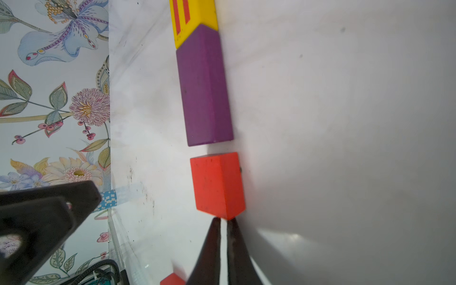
Camera distance of the yellow block located at <195, 12>? Tell me briefly. -> Around 83 millimetres.
Please, the length of the matt purple block located at <200, 58>? Tell me briefly. -> Looks like 56 millimetres.
Not the pixel distance, the real one: how far is the matt purple block located at <200, 58> from the red block located at <216, 169>? Tell me briefly. -> roughly 54 millimetres
Tell me how far into the scene the red block located at <216, 169> sits, measured from the camera. Tell me briefly. -> Looks like 79 millimetres.
Can you tell how far the matt purple block located at <200, 58> is from the camera? Tell me briefly. -> The matt purple block located at <200, 58> sits about 83 millimetres away.
